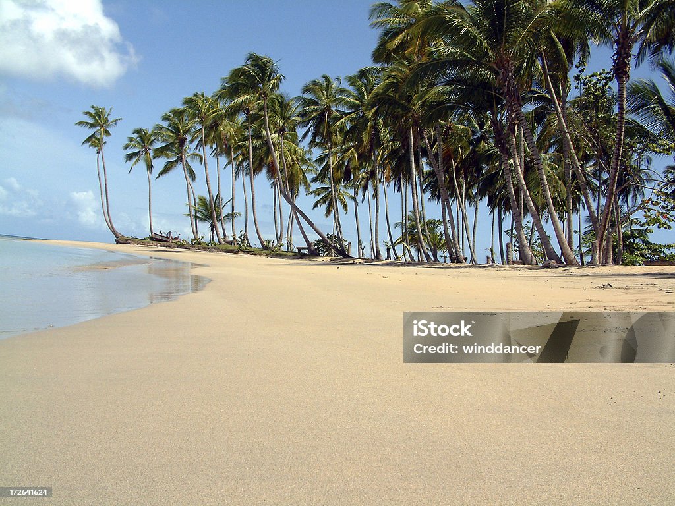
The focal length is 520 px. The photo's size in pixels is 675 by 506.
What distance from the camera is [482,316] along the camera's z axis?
18.0 ft

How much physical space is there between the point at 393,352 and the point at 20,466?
2.55 metres

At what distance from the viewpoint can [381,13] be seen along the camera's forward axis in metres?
24.0

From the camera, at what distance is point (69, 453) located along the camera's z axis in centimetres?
218

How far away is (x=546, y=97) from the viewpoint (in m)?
19.5

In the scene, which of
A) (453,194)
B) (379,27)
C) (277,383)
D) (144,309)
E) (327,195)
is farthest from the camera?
(327,195)

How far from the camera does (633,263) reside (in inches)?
982

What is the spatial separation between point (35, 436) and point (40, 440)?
6cm

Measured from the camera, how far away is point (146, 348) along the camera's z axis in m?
4.21

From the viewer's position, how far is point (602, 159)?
74.0 feet

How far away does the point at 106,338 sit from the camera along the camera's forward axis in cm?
467

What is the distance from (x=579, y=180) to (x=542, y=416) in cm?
1769

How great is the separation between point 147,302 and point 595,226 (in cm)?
1704

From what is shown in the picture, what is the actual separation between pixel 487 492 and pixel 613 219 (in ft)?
98.4

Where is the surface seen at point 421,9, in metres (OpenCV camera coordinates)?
(3.47, -10.05, 21.33)

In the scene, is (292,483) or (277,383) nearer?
(292,483)

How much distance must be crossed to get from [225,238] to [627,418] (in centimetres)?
4182

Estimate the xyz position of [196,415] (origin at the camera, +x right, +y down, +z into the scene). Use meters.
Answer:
(-0.72, 0.82, 2.62)

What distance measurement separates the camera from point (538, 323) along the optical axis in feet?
16.3

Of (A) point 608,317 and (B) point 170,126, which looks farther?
(B) point 170,126

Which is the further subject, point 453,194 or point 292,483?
point 453,194

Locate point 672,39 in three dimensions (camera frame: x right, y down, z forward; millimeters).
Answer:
(10608, -6748, 16359)

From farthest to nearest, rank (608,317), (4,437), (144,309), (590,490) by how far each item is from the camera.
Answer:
(144,309), (608,317), (4,437), (590,490)
